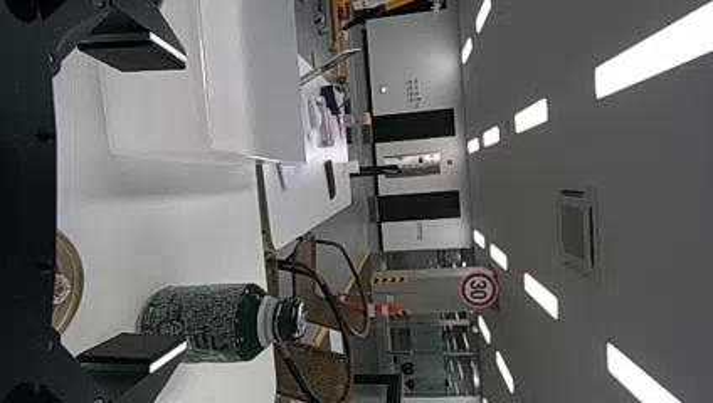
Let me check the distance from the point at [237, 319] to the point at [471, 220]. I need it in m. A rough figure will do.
8.22 m
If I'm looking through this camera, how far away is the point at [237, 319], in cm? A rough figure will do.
30 cm
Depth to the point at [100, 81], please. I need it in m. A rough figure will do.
0.29 m
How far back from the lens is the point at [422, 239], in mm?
8180 mm
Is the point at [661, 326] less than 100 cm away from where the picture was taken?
no
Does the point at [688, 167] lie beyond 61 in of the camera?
yes
